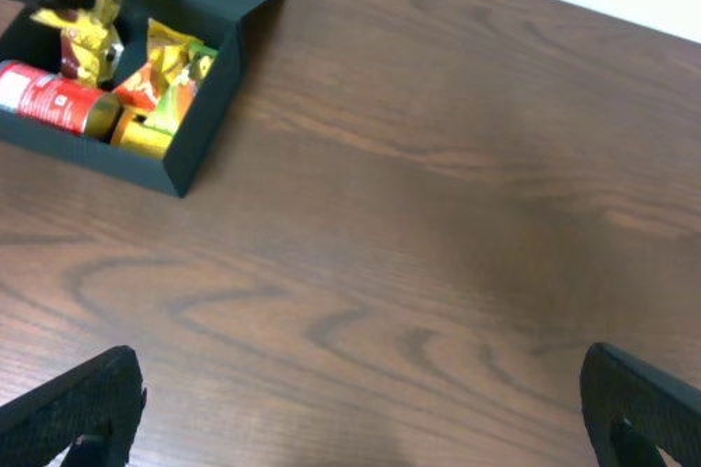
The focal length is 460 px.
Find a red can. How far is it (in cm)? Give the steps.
Position in the image: (24, 90)
Edge pixels: (43, 122), (59, 76)
Span in pixels = √((59 - 43)² + (122 - 76)²) = 49 px
Real span ≈ 4.7 cm
Distance from the camera = focal length · real span / span in pixels = 460 · 4.7 / 49 = 44.1 cm
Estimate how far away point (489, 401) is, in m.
0.442
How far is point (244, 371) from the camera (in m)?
0.419
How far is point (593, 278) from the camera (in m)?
0.509
